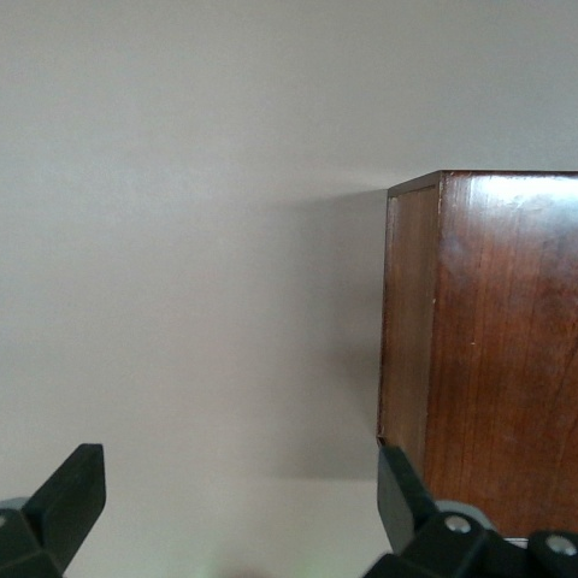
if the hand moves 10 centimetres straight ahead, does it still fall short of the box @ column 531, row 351 Yes
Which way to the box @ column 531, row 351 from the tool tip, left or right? right
